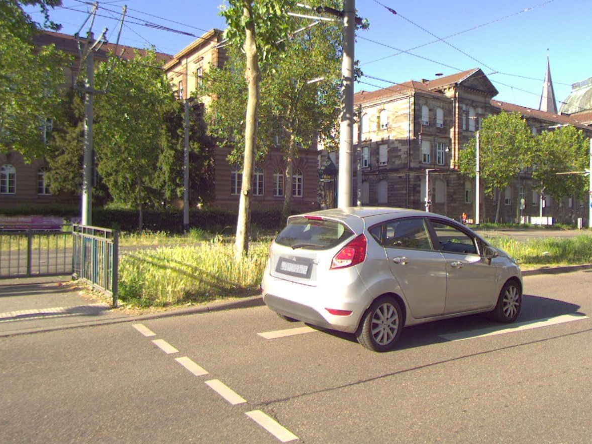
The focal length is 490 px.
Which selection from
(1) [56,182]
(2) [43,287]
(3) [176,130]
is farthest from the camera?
(1) [56,182]

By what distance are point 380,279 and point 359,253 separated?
0.38 metres

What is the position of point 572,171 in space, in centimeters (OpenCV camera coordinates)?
(3376, -603, 6010)

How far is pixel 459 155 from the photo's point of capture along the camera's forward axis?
57081 mm

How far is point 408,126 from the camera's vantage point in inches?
2308

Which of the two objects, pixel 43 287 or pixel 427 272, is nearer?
pixel 427 272

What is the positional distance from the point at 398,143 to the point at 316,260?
57.4 metres

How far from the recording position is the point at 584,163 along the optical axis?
6136cm

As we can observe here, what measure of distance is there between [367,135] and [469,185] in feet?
47.7

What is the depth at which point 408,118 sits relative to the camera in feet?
192

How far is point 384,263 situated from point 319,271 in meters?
0.82

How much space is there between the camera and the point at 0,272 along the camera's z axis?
9.74 m

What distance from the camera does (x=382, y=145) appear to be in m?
62.6

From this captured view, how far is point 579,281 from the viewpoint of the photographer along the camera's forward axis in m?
10.3

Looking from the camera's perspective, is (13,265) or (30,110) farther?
(30,110)

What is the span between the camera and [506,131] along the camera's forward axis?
5301 centimetres

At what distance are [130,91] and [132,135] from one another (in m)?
2.68

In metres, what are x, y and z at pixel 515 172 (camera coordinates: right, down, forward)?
(26.20, -5.71, 58.64)

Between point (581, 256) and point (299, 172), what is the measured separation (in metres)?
36.0

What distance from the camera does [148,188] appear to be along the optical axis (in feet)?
127

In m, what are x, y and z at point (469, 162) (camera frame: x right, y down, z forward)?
(22.62, -7.49, 64.02)

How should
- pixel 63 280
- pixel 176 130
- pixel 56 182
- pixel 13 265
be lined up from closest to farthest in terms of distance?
pixel 63 280, pixel 13 265, pixel 176 130, pixel 56 182

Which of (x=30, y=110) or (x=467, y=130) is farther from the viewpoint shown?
(x=467, y=130)
